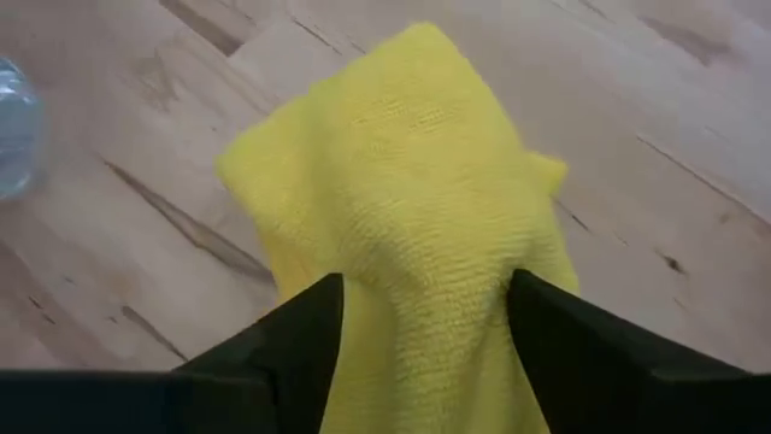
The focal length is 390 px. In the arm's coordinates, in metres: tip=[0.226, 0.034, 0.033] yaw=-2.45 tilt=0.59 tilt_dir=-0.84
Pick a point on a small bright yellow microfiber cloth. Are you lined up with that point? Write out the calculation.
Small bright yellow microfiber cloth: at (387, 180)
Where the gripper would land: (425, 286)
Offset right in the image ~ -0.010 m
Offset up in the image ~ 0.033 m
Image right, in the arm's axes = (cos(yaw), sin(yaw)) = (cos(-2.45), sin(-2.45)) = (-0.770, -0.638)
Image up, in the arm's axes = (-sin(yaw), cos(yaw)) = (0.638, -0.770)
Move = offset right * image right + offset up * image up = -0.010 * (-0.770, -0.638) + 0.033 * (0.638, -0.770) = (0.029, -0.019) m
Target = tip + move = (0.226, 0.034) + (0.029, -0.019) = (0.255, 0.015) m
Length of the move = sqrt(0.029**2 + (-0.019)**2) = 0.035 m
Lined up (within 0.02 m)? 0.035 >= 0.02, so no
